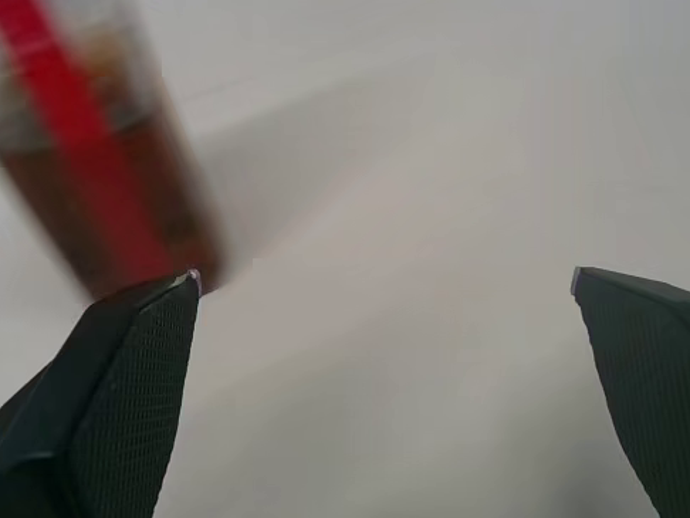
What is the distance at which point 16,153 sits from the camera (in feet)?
0.435

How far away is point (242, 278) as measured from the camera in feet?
0.576

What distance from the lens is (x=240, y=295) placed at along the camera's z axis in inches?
6.66

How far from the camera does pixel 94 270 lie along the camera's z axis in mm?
158

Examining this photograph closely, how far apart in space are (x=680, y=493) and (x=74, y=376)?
76mm

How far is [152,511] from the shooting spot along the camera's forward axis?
77 mm

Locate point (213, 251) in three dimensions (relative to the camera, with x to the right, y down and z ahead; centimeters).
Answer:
(-4.1, -0.2, 17.7)

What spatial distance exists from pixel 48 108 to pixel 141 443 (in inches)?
3.52

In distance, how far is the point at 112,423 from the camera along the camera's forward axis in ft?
0.212

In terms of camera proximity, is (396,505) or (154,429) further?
(396,505)

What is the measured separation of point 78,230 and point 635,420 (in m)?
0.135

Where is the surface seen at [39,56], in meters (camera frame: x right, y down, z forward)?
(-0.066, -0.044, 0.118)

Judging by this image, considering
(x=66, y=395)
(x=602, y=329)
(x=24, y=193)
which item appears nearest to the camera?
(x=66, y=395)

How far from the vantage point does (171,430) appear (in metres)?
0.084

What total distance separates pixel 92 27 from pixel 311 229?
90 mm

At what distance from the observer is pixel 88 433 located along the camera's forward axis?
60mm

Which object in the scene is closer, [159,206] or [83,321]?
[83,321]
